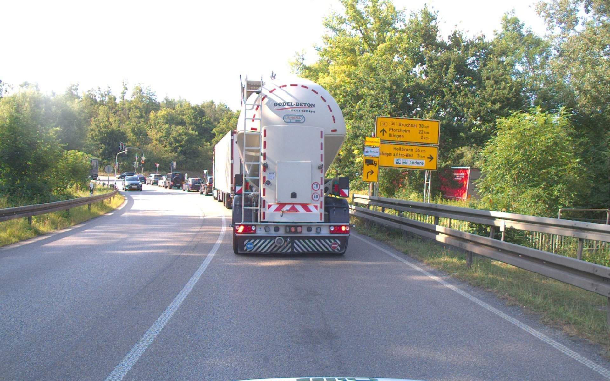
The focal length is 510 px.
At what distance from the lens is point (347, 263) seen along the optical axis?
1038 centimetres

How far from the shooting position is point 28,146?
21.1m

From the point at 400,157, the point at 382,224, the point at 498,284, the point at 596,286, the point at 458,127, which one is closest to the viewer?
the point at 596,286

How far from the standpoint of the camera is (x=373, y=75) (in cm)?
2826

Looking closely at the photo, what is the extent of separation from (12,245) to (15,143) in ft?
34.5

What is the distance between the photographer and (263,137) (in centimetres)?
1092

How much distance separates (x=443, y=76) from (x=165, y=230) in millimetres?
19396

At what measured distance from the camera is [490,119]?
28.6 m

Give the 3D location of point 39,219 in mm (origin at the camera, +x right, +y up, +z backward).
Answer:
(-8953, -1009, -16995)

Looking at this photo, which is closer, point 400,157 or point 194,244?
point 194,244

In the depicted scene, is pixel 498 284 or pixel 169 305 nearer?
pixel 169 305

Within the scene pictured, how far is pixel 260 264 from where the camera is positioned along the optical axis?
32.0ft

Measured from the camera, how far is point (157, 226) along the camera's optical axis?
17.3m

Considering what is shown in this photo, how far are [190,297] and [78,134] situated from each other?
49571mm

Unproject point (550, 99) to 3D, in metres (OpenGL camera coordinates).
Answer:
(16.01, 5.58, -34.24)

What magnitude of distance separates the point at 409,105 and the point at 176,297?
79.9 ft

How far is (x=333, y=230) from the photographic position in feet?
35.4

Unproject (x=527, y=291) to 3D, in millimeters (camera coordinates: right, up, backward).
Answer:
(3080, -1410, -7274)

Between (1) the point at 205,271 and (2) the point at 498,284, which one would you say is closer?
(2) the point at 498,284

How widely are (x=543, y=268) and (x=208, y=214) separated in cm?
1850

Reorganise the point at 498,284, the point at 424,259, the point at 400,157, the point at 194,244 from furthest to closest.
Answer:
the point at 400,157, the point at 194,244, the point at 424,259, the point at 498,284

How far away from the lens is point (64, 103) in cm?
5029

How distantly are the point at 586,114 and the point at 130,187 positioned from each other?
44297 millimetres
